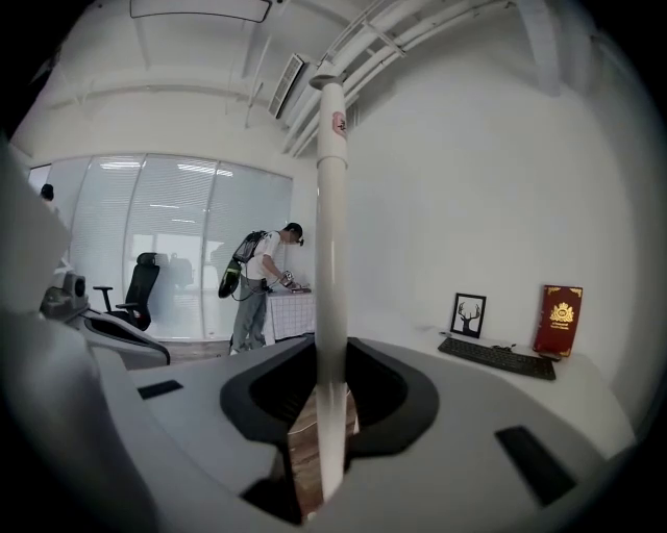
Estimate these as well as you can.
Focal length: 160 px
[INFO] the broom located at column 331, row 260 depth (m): 0.09
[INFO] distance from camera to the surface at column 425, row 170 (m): 0.81
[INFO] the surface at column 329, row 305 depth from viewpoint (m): 0.09
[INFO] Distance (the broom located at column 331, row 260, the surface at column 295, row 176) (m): 2.51
